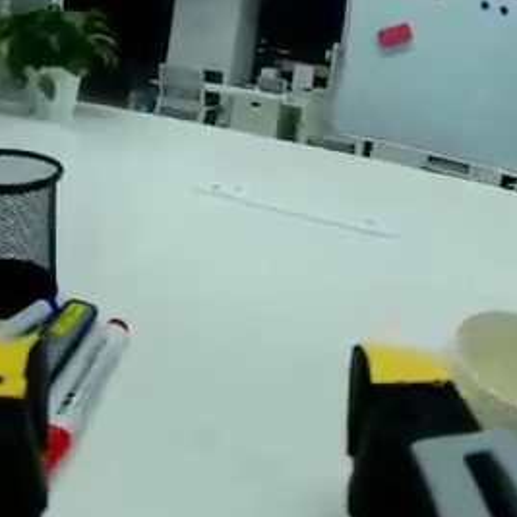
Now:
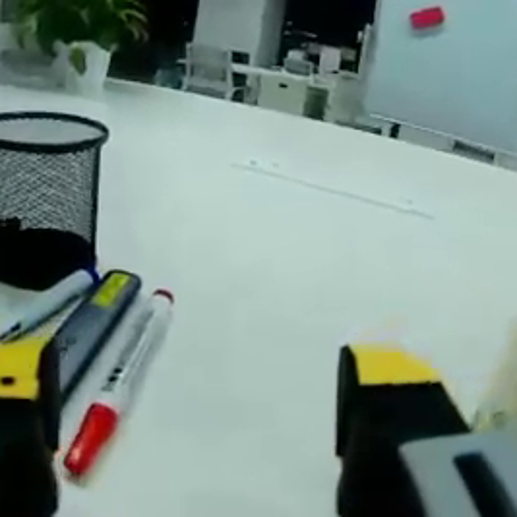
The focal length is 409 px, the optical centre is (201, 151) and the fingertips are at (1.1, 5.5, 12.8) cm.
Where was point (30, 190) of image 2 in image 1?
out of view
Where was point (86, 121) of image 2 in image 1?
[43, 157]
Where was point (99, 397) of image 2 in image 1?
[54, 419]
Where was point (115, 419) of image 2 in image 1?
[69, 439]
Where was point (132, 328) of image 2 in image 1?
[86, 356]
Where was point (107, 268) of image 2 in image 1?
[66, 297]
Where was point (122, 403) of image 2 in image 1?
[75, 425]
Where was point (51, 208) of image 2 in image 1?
[13, 240]
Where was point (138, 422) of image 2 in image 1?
[92, 442]
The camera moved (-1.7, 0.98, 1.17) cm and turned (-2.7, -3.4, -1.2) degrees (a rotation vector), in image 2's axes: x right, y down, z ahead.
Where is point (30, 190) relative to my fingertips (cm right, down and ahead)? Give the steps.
In image 1: out of view, so can't triangulate
Depth ≈ 21.6 cm
Right of the camera ≈ -9.7 cm
Down from the camera ≈ 2.2 cm
From the fingertips = (right, down, depth) - fingertips = (-9.7, 2.2, 21.6) - (1.1, 5.5, 12.8) = (-10.8, -3.3, 8.8) cm
Between the fingers? no
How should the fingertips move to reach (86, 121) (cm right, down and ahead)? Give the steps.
In image 1: (43, 157)
Lens distortion: too large to triangulate
Depth ≈ 28.3 cm
Right of the camera ≈ -8.2 cm
Down from the camera ≈ -2.2 cm
From the fingertips = (right, down, depth) - fingertips = (-8.2, -2.2, 28.3) - (1.1, 5.5, 12.8) = (-9.3, -7.7, 15.5) cm
Between the fingers? no
